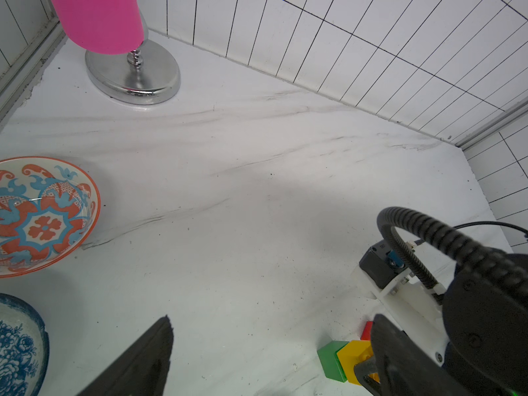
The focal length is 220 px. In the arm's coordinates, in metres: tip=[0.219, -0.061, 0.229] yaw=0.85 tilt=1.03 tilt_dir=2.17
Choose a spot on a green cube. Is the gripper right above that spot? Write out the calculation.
Green cube: pixel (327, 352)
Spot straight below the gripper: (195, 330)
Error right in the image ~ 0.174 m
Error up in the image ~ -0.025 m
Image right, in the arm's axes = (cos(yaw), sin(yaw)) = (cos(0.85), sin(0.85)) = (0.660, 0.751)
Image up, in the arm's axes = (-sin(yaw), cos(yaw)) = (-0.751, 0.660)
Move = error right * image right + error up * image up = 0.174 * (0.660, 0.751) + (-0.025) * (-0.751, 0.660) = (0.134, 0.114) m
Target = tip + move = (0.219, -0.061) + (0.134, 0.114) = (0.353, 0.053) m
Distance to move = sqrt(0.134**2 + 0.114**2) = 0.176 m
Lined up (within 0.02 m)? 0.176 >= 0.02, so no
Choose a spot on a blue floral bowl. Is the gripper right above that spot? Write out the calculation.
Blue floral bowl: pixel (6, 370)
Spot straight below the gripper: (195, 330)
Error right in the image ~ -0.163 m
Error up in the image ~ -0.028 m
Image right, in the arm's axes = (cos(yaw), sin(yaw)) = (cos(0.85), sin(0.85)) = (0.660, 0.751)
Image up, in the arm's axes = (-sin(yaw), cos(yaw)) = (-0.751, 0.660)
Move = error right * image right + error up * image up = -0.163 * (0.660, 0.751) + (-0.028) * (-0.751, 0.660) = (-0.087, -0.141) m
Target = tip + move = (0.219, -0.061) + (-0.087, -0.141) = (0.132, -0.202) m
Distance to move = sqrt((-0.087)**2 + (-0.141)**2) = 0.166 m
Lined up (within 0.02 m)? 0.166 >= 0.02, so no
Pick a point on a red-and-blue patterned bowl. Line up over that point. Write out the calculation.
Red-and-blue patterned bowl: pixel (17, 215)
Spot straight below the gripper: (195, 330)
Error right in the image ~ -0.207 m
Error up in the image ~ 0.105 m
Image right, in the arm's axes = (cos(yaw), sin(yaw)) = (cos(0.85), sin(0.85)) = (0.660, 0.751)
Image up, in the arm's axes = (-sin(yaw), cos(yaw)) = (-0.751, 0.660)
Move = error right * image right + error up * image up = -0.207 * (0.660, 0.751) + 0.105 * (-0.751, 0.660) = (-0.215, -0.086) m
Target = tip + move = (0.219, -0.061) + (-0.215, -0.086) = (0.004, -0.147) m
Distance to move = sqrt((-0.215)**2 + (-0.086)**2) = 0.232 m
Already lined up (within 0.02 m)? 0.232 >= 0.02, so no
